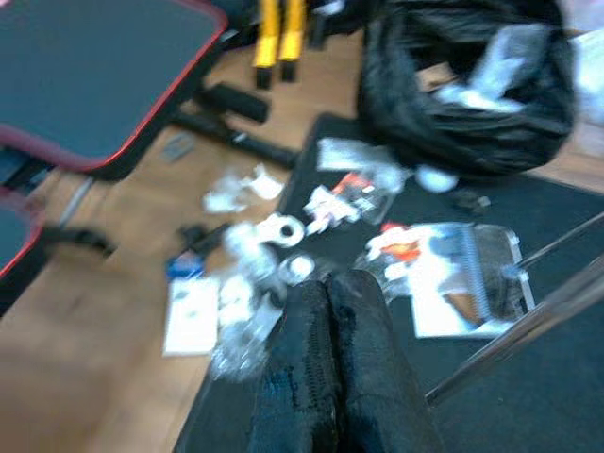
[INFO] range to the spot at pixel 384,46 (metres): 0.82
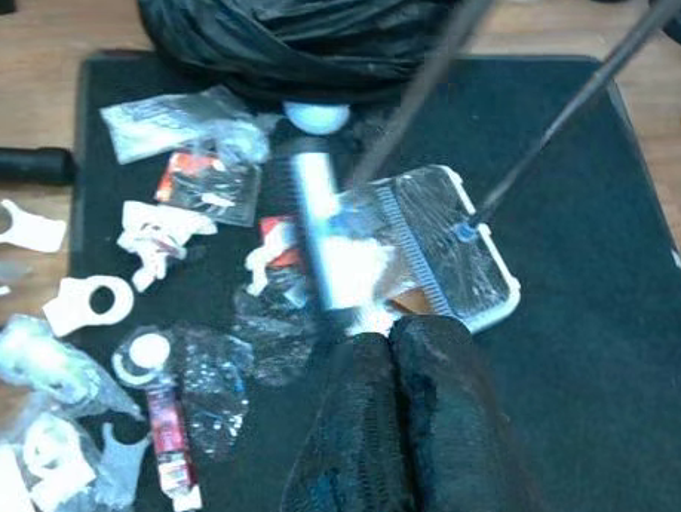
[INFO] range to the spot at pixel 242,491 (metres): 0.68
